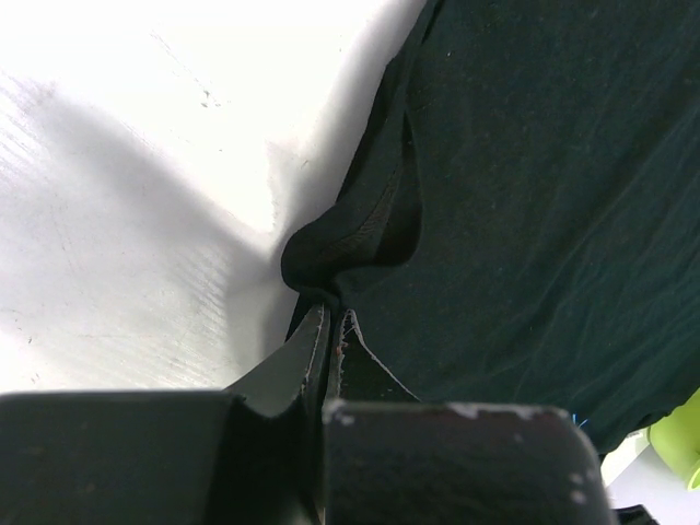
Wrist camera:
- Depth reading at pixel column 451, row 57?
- 0.150 m
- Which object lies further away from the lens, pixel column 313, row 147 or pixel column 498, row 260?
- pixel column 498, row 260
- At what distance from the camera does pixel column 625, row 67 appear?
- 0.202 m
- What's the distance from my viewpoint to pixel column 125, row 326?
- 0.143 m
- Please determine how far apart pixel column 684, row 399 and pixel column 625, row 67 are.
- 0.568 m
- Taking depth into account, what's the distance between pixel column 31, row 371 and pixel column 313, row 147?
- 0.115 m
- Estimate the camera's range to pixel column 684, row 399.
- 0.578 m
